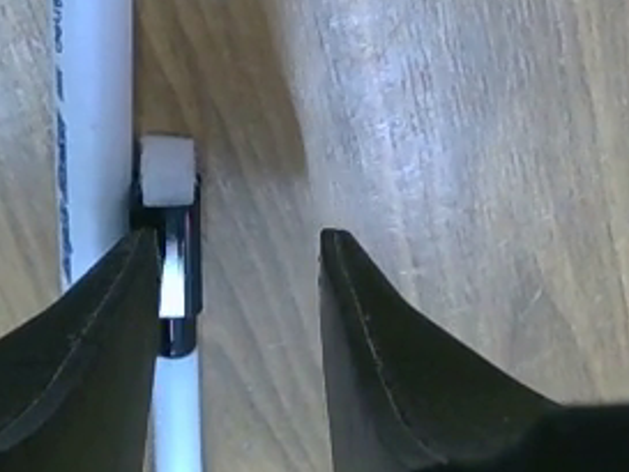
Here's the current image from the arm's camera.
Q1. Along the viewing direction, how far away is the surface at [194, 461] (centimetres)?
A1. 18.9 cm

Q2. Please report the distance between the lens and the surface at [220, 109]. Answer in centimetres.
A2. 15.5 cm

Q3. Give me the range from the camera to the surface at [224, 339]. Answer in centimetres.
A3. 18.1 cm

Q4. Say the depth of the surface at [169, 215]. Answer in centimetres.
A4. 15.3 cm

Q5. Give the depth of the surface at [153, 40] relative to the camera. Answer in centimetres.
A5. 14.7 cm

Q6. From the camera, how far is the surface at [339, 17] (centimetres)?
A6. 15.0 cm

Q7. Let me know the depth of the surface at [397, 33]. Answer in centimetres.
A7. 15.3 cm

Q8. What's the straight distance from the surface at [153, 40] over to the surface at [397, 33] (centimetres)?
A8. 4.1 cm

